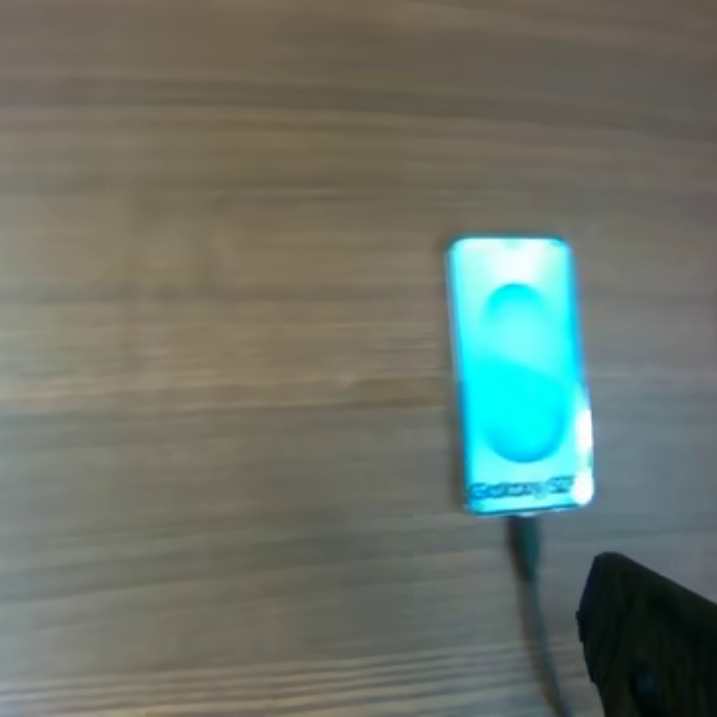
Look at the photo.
Query: The phone @ (508, 271) — depth? No need to be exact. Reply in plain English.
Result: The phone @ (508, 271) sits 34cm from the camera.
